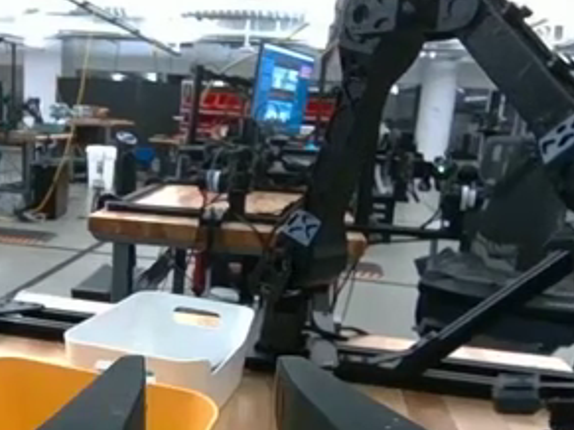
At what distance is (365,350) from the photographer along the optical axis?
0.79 meters

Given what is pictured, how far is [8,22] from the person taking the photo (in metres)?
5.16

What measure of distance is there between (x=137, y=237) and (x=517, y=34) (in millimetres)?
1396

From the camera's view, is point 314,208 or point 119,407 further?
point 314,208

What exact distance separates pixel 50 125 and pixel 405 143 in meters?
3.87

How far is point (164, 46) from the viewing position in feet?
17.37

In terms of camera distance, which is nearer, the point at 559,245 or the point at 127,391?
the point at 127,391

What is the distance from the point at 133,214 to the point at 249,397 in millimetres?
1298

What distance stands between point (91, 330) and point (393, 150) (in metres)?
1.75

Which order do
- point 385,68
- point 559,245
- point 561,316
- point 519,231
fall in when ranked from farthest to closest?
1. point 519,231
2. point 561,316
3. point 385,68
4. point 559,245

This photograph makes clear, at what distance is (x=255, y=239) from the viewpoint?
5.827ft

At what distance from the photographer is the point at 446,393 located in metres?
0.74

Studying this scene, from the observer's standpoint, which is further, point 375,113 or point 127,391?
point 375,113

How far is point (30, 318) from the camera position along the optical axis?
77.5 centimetres

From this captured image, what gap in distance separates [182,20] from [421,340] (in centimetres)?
490.5

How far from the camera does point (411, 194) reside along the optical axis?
2.36 metres

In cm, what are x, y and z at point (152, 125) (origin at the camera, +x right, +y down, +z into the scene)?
(-113.1, -75.2, 533.8)

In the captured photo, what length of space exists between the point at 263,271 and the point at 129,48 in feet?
16.48

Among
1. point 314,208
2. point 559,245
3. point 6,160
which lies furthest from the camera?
point 6,160

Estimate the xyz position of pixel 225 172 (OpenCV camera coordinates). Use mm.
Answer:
(-187, -124, 1921)

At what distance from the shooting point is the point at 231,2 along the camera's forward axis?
5.25 m

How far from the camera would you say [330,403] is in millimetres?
87

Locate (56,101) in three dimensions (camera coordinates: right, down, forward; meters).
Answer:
(-2.001, -0.996, 5.395)
